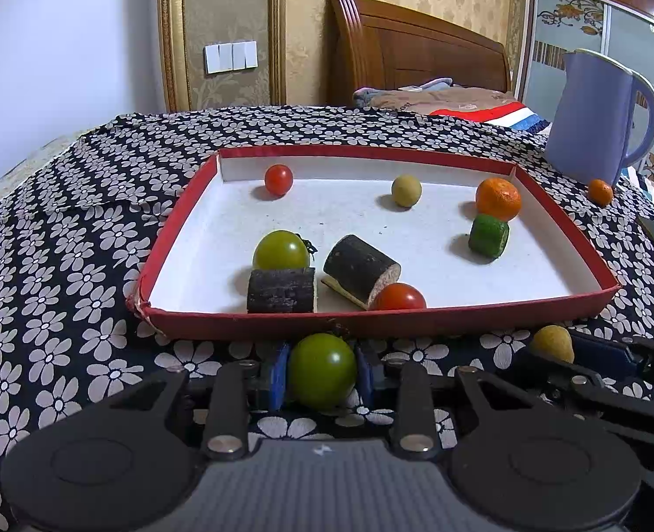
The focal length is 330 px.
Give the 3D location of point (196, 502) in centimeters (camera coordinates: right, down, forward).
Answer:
(-2.2, 4.1, 4.2)

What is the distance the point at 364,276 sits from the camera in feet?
0.577

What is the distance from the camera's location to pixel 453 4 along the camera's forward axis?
136.2 centimetres

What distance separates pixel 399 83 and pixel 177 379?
1.450 metres

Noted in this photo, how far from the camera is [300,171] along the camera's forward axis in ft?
0.995

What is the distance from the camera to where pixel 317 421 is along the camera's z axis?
0.130 metres

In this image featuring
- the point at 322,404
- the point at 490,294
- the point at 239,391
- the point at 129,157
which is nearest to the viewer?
the point at 239,391

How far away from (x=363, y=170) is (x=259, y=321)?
20.8 cm

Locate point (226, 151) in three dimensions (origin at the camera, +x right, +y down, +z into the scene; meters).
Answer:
(-0.094, -0.107, 0.282)

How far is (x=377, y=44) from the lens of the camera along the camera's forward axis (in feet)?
3.561

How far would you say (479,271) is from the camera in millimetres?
223

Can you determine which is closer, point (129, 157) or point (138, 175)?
point (138, 175)

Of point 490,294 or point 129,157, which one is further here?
point 129,157

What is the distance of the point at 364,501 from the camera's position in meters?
0.045

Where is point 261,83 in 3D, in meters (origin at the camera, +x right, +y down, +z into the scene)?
(-0.211, -0.599, 0.943)

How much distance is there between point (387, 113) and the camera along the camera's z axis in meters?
0.552

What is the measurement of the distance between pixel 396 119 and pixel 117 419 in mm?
566

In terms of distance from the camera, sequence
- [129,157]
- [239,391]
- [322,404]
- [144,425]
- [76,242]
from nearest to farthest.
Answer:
[144,425] < [239,391] < [322,404] < [76,242] < [129,157]

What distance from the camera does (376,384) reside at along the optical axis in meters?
0.102

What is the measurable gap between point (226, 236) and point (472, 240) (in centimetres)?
18.7

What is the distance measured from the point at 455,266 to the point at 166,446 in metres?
0.217

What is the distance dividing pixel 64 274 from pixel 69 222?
0.096m

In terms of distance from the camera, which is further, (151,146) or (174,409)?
(151,146)
